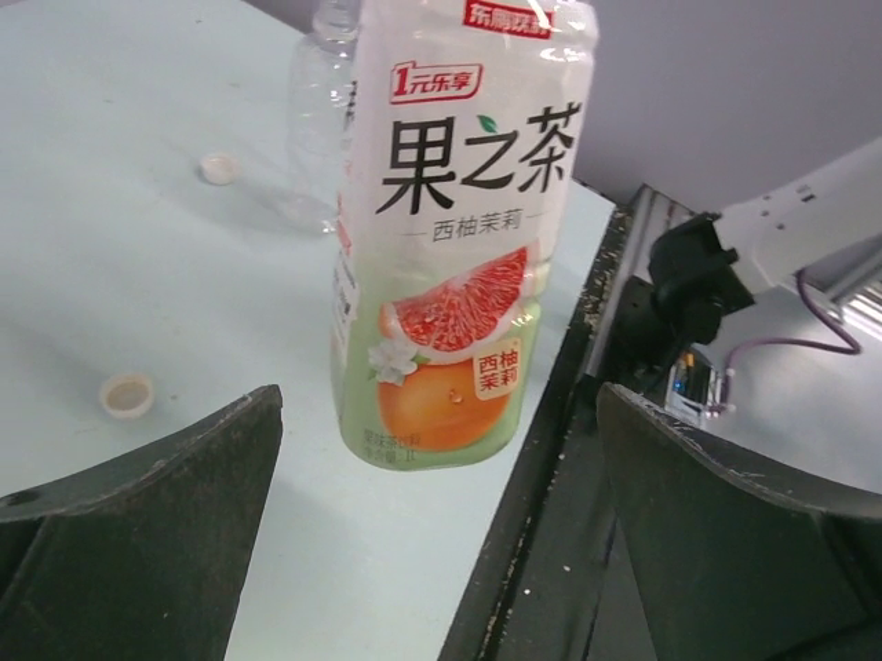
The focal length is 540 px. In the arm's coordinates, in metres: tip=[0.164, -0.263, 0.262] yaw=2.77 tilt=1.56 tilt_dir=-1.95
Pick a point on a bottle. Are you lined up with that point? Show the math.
Bottle: at (473, 88)
Going straight down, the gripper lands at: (331, 603)
Error right in the picture ≈ -0.005 m (measured in the arm's xy plane; from this camera angle, the point appears right of the landing spot)
Error up in the picture ≈ 0.070 m
Picture right, in the arm's axes = (cos(yaw), sin(yaw)) = (cos(2.77), sin(2.77)) = (-0.932, 0.363)
Picture up, in the arm's axes = (-sin(yaw), cos(yaw)) = (-0.363, -0.932)
Move = error right × picture right + error up × picture up = -0.005 × (-0.932, 0.363) + 0.070 × (-0.363, -0.932) = (-0.021, -0.067) m
Goal = tip + move = (0.164, -0.263) + (-0.021, -0.067) = (0.143, -0.330) m
Distance to move = √((-0.021)² + (-0.067)²) = 0.070 m
Lined up (within 0.02 m)? 0.070 ≥ 0.02, so no
